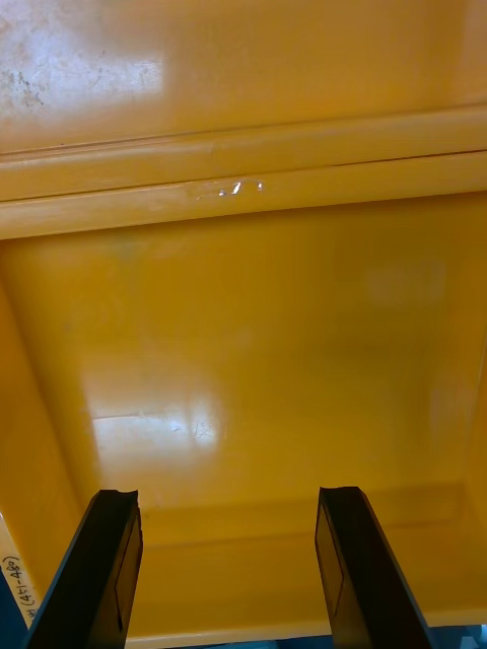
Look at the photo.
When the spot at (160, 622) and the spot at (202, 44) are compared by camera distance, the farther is the spot at (160, 622).
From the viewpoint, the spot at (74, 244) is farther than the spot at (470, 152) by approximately 8 centimeters.
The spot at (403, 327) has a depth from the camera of 25 centimeters.
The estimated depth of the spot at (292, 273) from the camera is 24 centimeters.
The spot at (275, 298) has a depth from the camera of 25 centimeters.
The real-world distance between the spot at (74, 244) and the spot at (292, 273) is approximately 13 centimeters.
